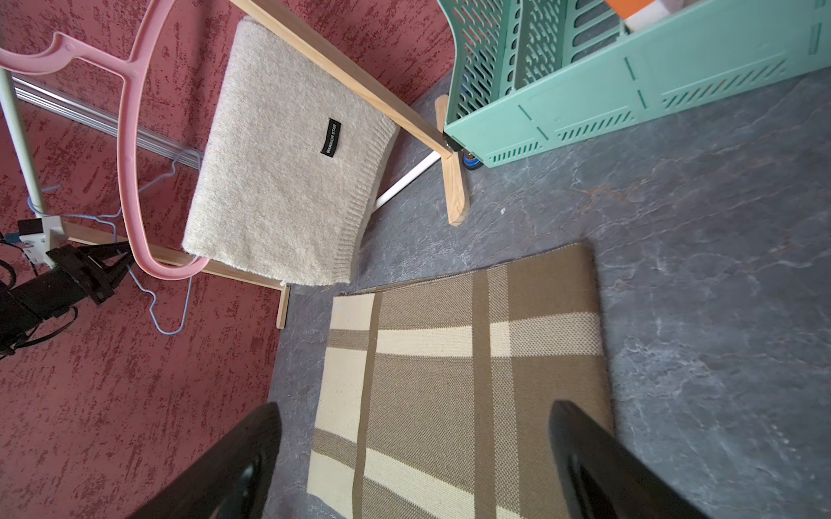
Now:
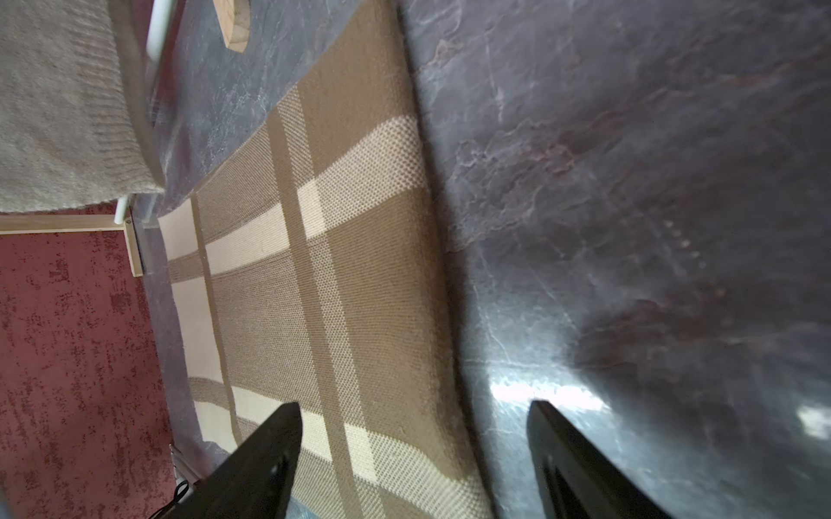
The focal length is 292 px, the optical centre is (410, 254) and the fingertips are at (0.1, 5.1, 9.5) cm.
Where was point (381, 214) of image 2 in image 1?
[566, 361]
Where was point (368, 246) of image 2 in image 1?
[550, 378]
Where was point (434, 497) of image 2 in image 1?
out of view
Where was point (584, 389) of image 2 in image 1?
out of view
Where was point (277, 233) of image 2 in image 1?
[462, 344]
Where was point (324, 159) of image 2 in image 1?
[520, 313]
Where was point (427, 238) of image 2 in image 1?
[604, 387]
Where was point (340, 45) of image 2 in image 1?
[548, 258]
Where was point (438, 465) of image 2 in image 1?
out of view
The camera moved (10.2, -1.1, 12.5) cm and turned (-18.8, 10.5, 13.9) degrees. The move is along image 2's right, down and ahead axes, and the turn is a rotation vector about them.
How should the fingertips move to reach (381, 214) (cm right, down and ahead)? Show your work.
Same point in image 1: (566, 361)
Lens distortion: small
Without the rotation = (566, 361) rotated by (18.8, -10.5, -13.9) degrees = (505, 228)
Shift in x = 505 - 381 = 124 px
Pixels from centre = 505 - 410 = 95 px
Depth = (focal length * move right - pixels from centre * move ahead) / shift = (292 * 10.2 - 95 * 12.5) / 124 = (2978.4 - 1187.5) / 124 = 1790.9 / 124 = 14.4 cm
Right of the camera = (x - centre x) * depth / focal length = (381 - 410) * 14.4 / 292 = -1.4 cm
Down from the camera = (y - centre y) * depth / focal length = (214 - 254) * 14.4 / 292 = -2.0 cm
Offset = (right, down, depth) - fingertips = (-1.4, -2.0, 14.4) - (0.1, 5.1, 9.5) = (-1.5, -7.1, 4.9) cm
Would closing now pinch that exact spot? no
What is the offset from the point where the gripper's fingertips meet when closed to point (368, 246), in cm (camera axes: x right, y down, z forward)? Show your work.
Same point in image 1: (550, 378)
Lens distortion: small
Without the rotation = (550, 378) rotated by (18.8, -10.5, -13.9) degrees = (494, 246)
Shift in x = 494 - 368 = 126 px
Pixels from centre = 494 - 410 = 84 px
Depth = (focal length * move right - pixels from centre * move ahead) / shift = (292 * 10.2 - 84 * 12.5) / 126 = (2978.4 - 1050) / 126 = 1928.4 / 126 = 15.3 cm
Right of the camera = (x - centre x) * depth / focal length = (368 - 410) * 15.3 / 292 = -2.2 cm
Down from the camera = (y - centre y) * depth / focal length = (246 - 254) * 15.3 / 292 = -0.4 cm
Offset = (right, down, depth) - fingertips = (-2.2, -0.4, 15.3) - (0.1, 5.1, 9.5) = (-2.3, -5.5, 5.8) cm
Would closing now pinch that exact spot? no
